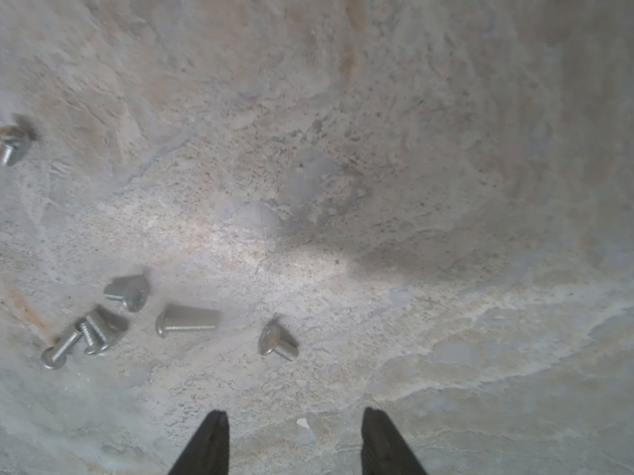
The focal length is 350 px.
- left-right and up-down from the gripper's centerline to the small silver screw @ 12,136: 96 mm to the left, 60 mm up
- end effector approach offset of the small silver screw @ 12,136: 55 mm
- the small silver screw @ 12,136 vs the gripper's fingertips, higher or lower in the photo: higher
